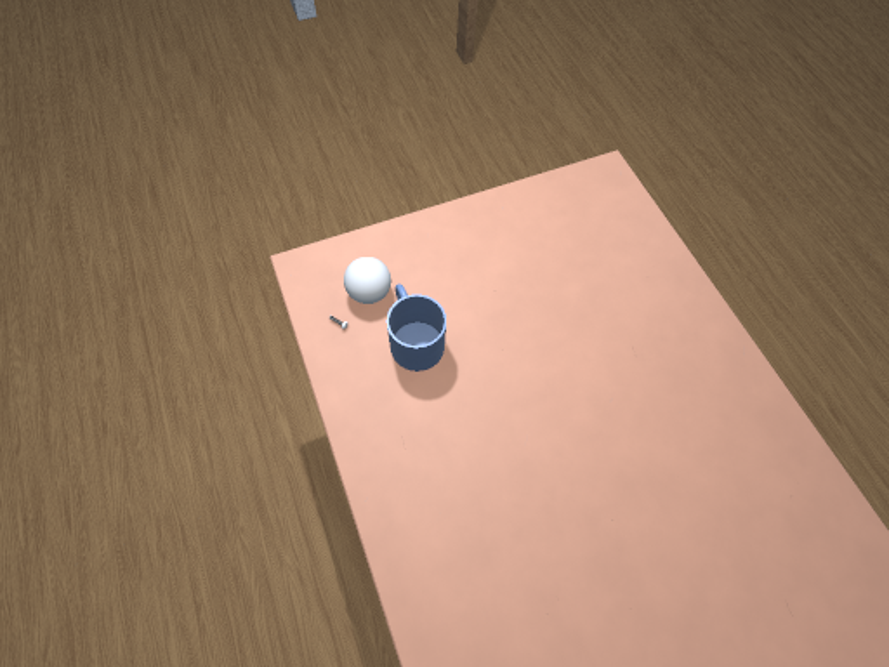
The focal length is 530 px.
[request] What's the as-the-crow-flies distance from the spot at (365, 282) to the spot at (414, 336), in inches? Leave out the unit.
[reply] 4.0
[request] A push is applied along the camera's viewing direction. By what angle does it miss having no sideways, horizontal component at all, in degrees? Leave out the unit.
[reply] 26
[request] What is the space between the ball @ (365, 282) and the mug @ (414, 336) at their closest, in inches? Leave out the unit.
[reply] 0.5
